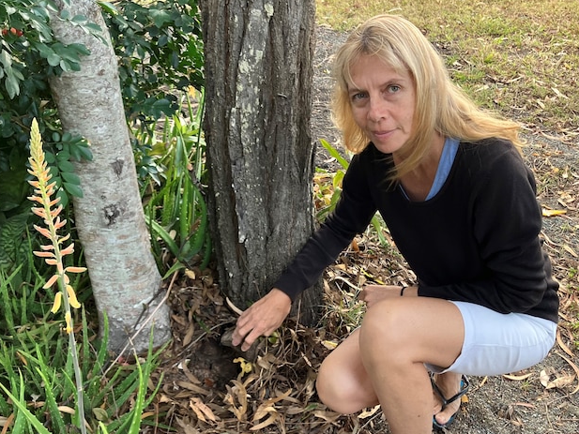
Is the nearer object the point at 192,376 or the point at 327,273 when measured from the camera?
the point at 192,376

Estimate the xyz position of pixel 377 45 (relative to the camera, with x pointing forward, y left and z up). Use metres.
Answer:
(1.79, -0.26, 0.51)

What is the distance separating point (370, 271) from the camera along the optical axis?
2930 millimetres

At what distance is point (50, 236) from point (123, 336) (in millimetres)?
1261

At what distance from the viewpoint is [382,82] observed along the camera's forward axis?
183 centimetres

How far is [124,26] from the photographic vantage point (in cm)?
210

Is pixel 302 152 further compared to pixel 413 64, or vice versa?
pixel 302 152

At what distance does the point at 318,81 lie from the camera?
16.0 ft

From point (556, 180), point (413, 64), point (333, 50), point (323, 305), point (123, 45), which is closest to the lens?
point (413, 64)

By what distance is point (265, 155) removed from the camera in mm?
2120

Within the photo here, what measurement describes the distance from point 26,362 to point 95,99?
90cm

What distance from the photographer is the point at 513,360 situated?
1.98 metres

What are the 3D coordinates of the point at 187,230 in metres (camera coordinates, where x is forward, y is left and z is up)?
(2.44, 0.41, -0.05)

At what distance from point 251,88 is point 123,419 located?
113cm

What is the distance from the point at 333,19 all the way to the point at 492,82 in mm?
1907

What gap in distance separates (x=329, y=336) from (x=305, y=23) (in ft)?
4.18

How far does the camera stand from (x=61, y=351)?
7.07 feet

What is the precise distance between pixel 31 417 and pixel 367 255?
1883 mm

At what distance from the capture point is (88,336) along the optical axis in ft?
7.47

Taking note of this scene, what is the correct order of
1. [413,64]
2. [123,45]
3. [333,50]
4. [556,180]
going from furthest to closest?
[333,50], [556,180], [123,45], [413,64]

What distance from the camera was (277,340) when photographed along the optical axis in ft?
7.77

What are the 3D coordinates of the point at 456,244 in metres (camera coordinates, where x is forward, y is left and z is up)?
(1.98, -0.56, -0.09)

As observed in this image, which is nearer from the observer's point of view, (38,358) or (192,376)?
(38,358)
